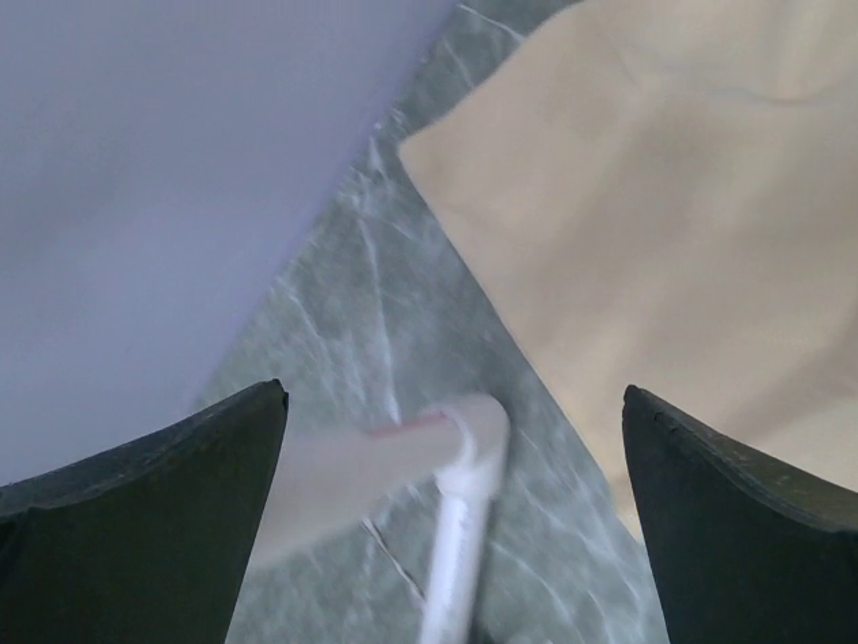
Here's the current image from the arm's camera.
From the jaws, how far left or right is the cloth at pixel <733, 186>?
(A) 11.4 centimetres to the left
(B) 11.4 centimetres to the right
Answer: (B) 11.4 centimetres to the right
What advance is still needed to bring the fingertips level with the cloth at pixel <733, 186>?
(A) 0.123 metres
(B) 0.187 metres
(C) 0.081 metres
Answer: (A) 0.123 metres
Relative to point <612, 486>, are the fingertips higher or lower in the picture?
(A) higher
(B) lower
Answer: (A) higher
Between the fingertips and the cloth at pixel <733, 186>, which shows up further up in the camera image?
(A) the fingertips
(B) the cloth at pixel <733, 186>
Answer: (B) the cloth at pixel <733, 186>
